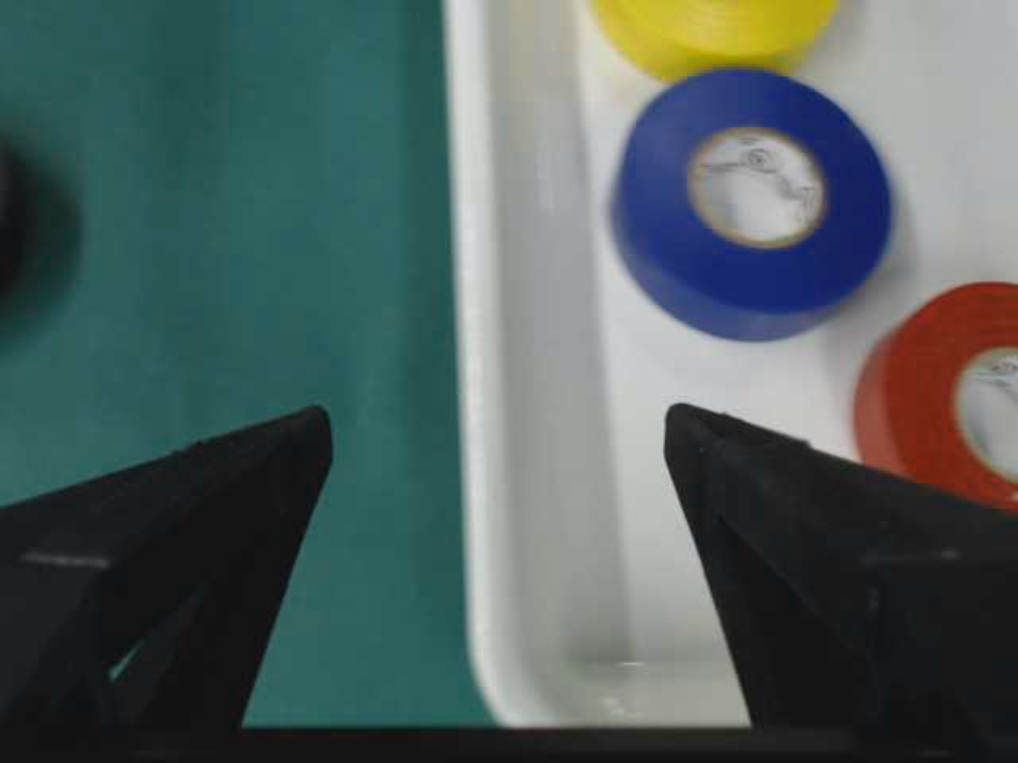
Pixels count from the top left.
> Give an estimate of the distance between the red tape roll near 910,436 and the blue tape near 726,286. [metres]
The actual distance between the red tape roll near 910,436 and the blue tape near 726,286 is close to 0.058 metres.
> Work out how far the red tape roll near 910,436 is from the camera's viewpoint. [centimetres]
Along the camera's viewing axis, the red tape roll near 910,436 is 25.2 centimetres out.
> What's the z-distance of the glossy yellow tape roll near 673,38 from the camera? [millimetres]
From the viewpoint of this photo, the glossy yellow tape roll near 673,38 is 287 millimetres away.
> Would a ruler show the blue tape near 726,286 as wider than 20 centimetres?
no
